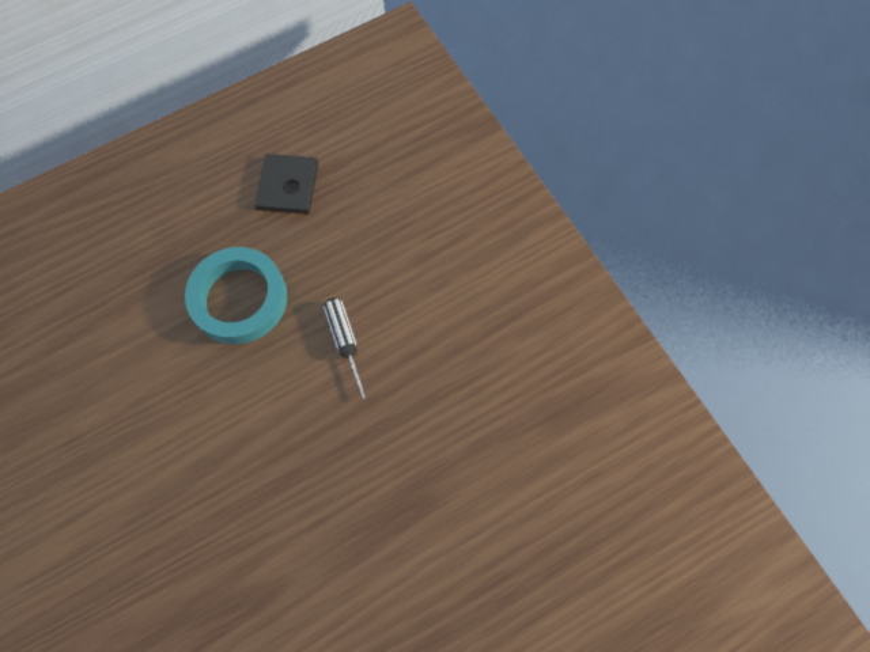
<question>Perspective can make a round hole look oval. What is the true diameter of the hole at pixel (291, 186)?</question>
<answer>2.1 centimeters.</answer>
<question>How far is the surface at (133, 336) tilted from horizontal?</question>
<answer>0°.</answer>
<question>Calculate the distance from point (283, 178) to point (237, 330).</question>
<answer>20.2 centimeters.</answer>
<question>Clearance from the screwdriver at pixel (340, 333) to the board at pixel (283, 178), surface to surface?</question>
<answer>12.0 centimeters.</answer>
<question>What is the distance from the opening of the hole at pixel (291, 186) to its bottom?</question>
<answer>0.7 centimeters.</answer>
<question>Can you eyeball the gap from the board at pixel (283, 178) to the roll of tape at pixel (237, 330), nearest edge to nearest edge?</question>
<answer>6.1 centimeters.</answer>
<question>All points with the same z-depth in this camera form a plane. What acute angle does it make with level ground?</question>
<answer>21°.</answer>
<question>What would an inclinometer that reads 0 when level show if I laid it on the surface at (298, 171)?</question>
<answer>1°.</answer>
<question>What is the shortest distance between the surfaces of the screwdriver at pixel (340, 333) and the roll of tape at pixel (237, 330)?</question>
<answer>4.5 centimeters.</answer>
